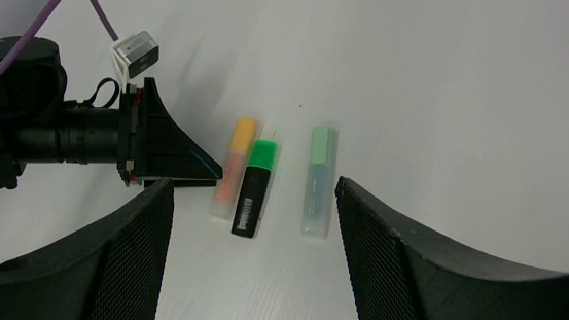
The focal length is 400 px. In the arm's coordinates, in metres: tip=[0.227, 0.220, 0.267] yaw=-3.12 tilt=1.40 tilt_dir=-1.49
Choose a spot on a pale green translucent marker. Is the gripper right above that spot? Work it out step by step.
Pale green translucent marker: at (318, 198)
Going straight down, the gripper lands at: (347, 290)
Offset right in the image ~ -0.016 m
Offset up in the image ~ 0.084 m
Image right, in the arm's axes = (cos(yaw), sin(yaw)) = (cos(-3.12), sin(-3.12)) = (-1.000, -0.022)
Image up, in the arm's axes = (-sin(yaw), cos(yaw)) = (0.022, -1.000)
Move = offset right * image right + offset up * image up = -0.016 * (-1.000, -0.022) + 0.084 * (0.022, -1.000) = (0.018, -0.084) m
Target = tip + move = (0.227, 0.220) + (0.018, -0.084) = (0.245, 0.136) m
Distance to move = sqrt(0.018**2 + (-0.084)**2) = 0.086 m
Lined up (within 0.02 m)? 0.086 >= 0.02, so no
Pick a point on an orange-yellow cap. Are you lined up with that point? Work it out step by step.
Orange-yellow cap: at (247, 126)
Going straight down, the gripper lands at: (347, 290)
Offset right in the image ~ -0.089 m
Offset up in the image ~ 0.177 m
Image right, in the arm's axes = (cos(yaw), sin(yaw)) = (cos(-3.12), sin(-3.12)) = (-1.000, -0.022)
Image up, in the arm's axes = (-sin(yaw), cos(yaw)) = (0.022, -1.000)
Move = offset right * image right + offset up * image up = -0.089 * (-1.000, -0.022) + 0.177 * (0.022, -1.000) = (0.093, -0.175) m
Target = tip + move = (0.227, 0.220) + (0.093, -0.175) = (0.320, 0.045) m
Distance to move = sqrt(0.093**2 + (-0.175)**2) = 0.198 m
Lined up (within 0.02 m)? 0.198 >= 0.02, so no
